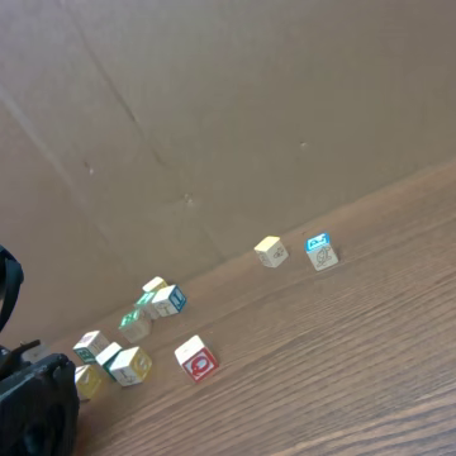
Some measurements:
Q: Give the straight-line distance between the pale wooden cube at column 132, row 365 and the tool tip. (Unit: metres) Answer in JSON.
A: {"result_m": 0.433}
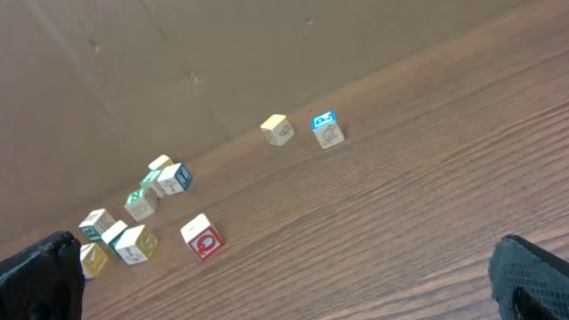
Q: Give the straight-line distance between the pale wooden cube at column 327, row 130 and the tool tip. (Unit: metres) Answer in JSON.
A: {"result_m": 0.400}
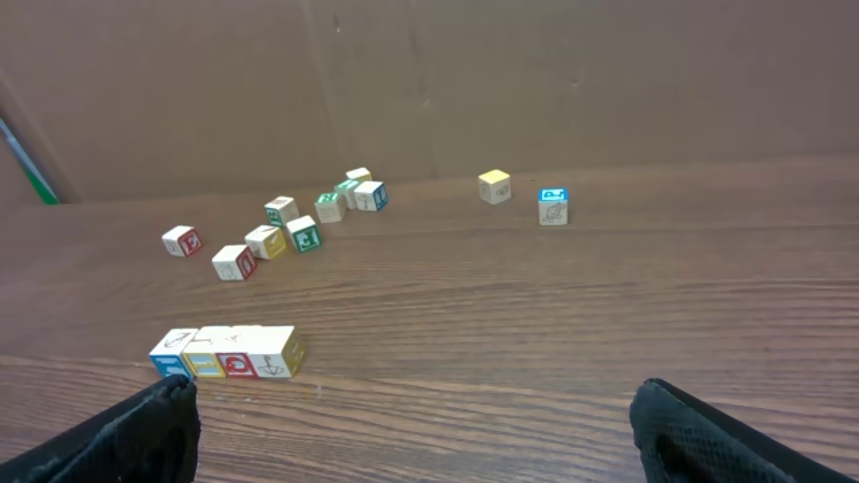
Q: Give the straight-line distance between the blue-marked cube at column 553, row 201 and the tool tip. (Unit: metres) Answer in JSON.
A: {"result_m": 0.397}
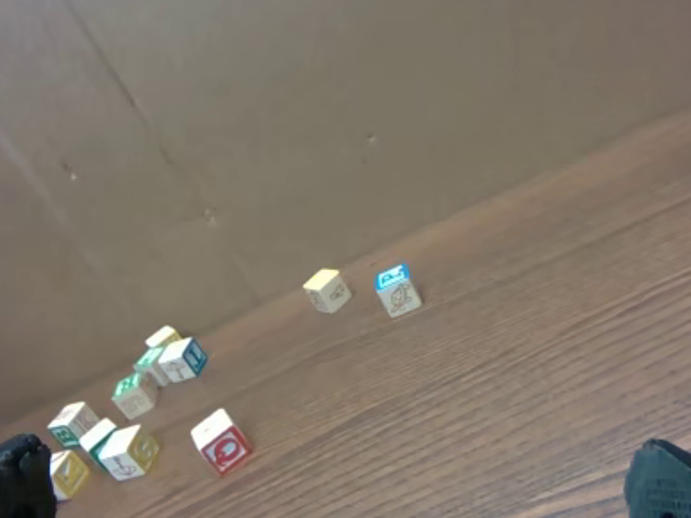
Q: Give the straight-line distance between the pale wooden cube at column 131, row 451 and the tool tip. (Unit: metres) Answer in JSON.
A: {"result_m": 0.433}
